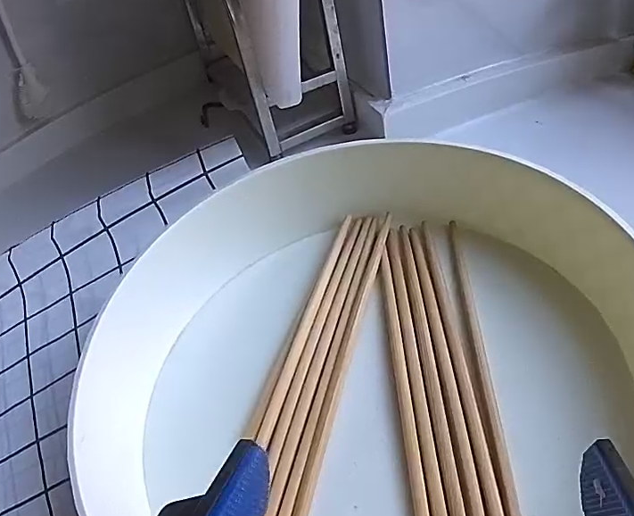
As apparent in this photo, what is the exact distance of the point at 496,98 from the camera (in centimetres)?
45.3

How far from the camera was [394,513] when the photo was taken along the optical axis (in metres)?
0.226

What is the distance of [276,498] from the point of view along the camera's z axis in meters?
0.240

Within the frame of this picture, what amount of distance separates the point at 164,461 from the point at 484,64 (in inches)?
15.44

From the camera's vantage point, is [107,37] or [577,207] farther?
[107,37]

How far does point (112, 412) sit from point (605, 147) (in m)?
0.412

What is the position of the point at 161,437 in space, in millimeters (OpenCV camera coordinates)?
(-87, 94, 280)

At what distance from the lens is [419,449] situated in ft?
0.791

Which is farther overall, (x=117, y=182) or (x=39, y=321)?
(x=117, y=182)

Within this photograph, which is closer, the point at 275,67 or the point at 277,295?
the point at 277,295

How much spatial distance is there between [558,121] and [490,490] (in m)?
0.344

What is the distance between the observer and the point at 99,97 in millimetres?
569

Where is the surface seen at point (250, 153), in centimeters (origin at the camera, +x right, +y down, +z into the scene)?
(-6.0, -9.1, 47.4)

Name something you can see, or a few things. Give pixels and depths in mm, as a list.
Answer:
- round white basin (102, 358): 264 mm

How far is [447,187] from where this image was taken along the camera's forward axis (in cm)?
32.4

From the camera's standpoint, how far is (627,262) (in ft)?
0.798

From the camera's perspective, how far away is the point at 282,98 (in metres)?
0.389

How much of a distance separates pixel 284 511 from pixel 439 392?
0.314ft
